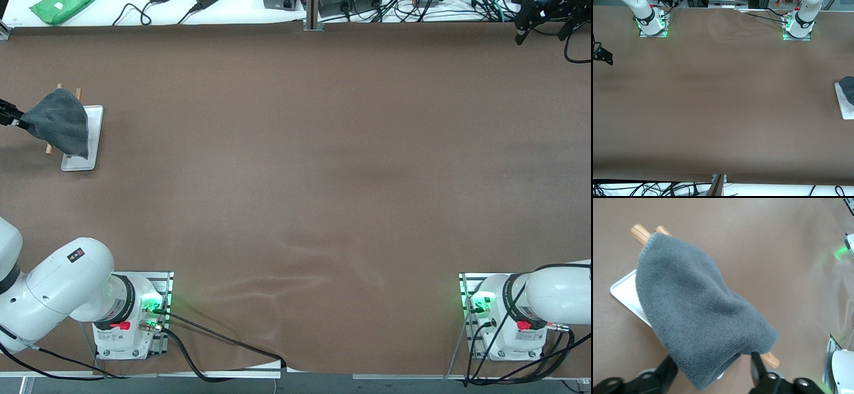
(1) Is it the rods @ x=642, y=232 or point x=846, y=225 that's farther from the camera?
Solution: point x=846, y=225
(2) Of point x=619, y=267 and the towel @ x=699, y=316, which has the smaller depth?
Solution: the towel @ x=699, y=316
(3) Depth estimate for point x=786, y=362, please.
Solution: 41.1 centimeters
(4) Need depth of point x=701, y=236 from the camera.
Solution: 37.8 centimeters
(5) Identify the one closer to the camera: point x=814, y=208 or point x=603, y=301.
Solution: point x=603, y=301
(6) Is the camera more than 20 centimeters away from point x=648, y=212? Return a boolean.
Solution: true
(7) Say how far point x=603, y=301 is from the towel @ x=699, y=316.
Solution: 18.4 centimeters
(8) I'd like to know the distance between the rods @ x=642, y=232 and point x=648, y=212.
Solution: 20.4 centimeters
